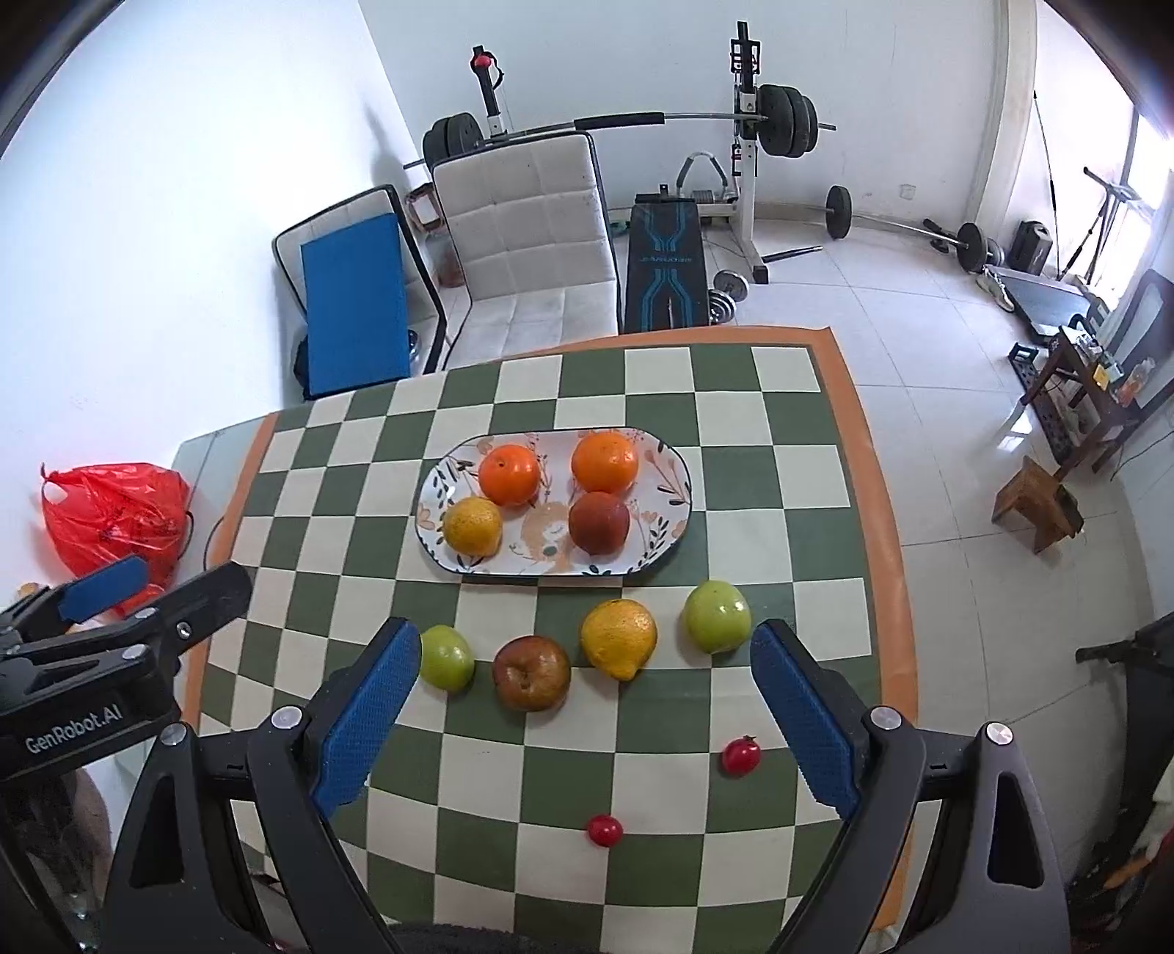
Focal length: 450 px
**Question:** Along the camera's left-right direction, which way would the green apple located at (715, 607) have to move to get farther from the brown apple located at (532, 667): left or right?
**Answer:** right

**Question:** Would it be false to say the brown apple located at (532, 667) is to the right of the green apple located at (715, 607) from the camera's view?
**Answer:** yes

